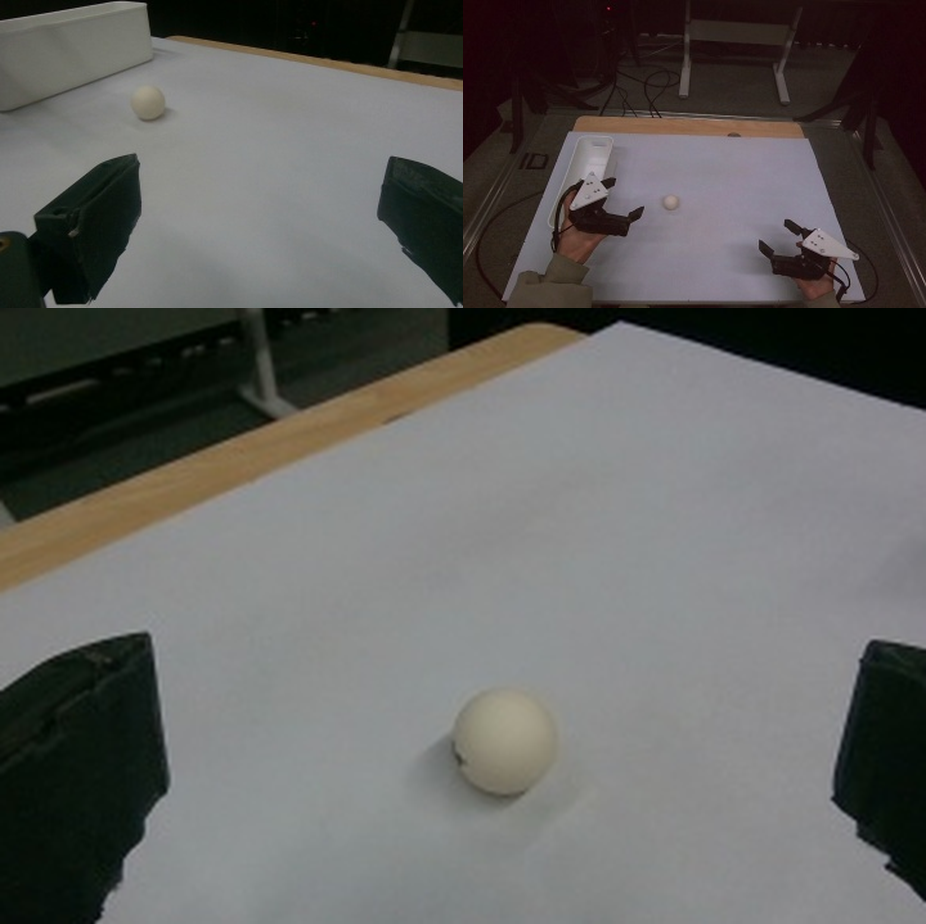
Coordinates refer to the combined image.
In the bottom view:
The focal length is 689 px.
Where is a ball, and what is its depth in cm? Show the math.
Location: (504, 742)
Opposite edges: (505, 688), (505, 796)
Span in pixels = 796 - 688 = 108 px
Actual span ≈ 3.9 cm
Depth = focal length × actual span / span in pixels = 689 × 3.9 / 108 = 24.9 cm
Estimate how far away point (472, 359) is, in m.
0.614
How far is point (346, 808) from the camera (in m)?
0.265
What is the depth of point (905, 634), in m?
0.330
